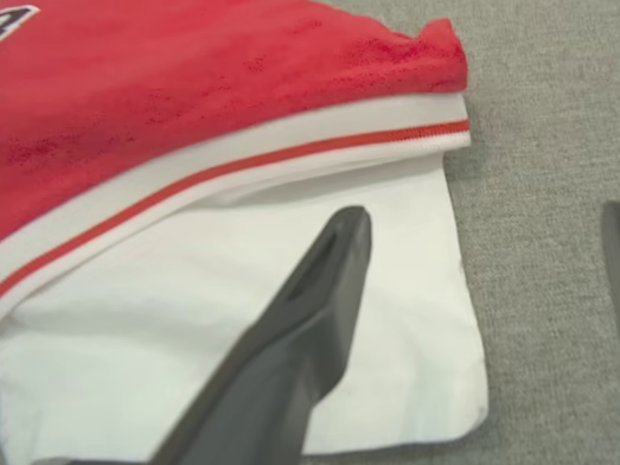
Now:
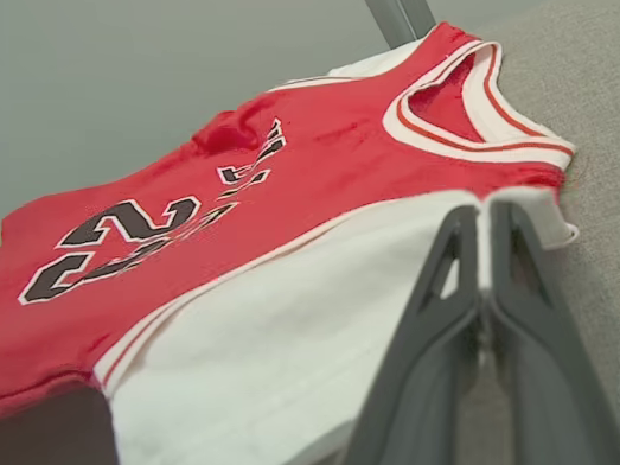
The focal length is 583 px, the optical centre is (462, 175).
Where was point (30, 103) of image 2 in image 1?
out of view
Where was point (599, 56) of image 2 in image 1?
out of view
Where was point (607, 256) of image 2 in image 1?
[523, 123]
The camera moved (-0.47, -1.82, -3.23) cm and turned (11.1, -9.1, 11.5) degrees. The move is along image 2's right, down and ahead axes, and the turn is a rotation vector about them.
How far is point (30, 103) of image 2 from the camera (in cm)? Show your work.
In image 1: out of view, so can't triangulate
Estimated depth ≈ 72.6 cm
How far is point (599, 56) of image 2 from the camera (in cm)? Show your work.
In image 1: out of view, so can't triangulate
Estimated depth ≈ 33.7 cm
